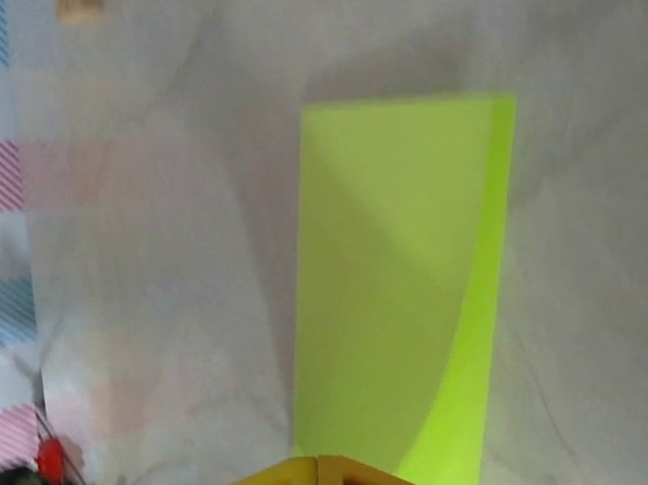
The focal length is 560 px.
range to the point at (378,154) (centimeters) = 19.7
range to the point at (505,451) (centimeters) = 16.5
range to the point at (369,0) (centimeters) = 19.4
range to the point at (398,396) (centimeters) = 19.9
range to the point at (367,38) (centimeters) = 19.6
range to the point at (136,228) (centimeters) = 37.8
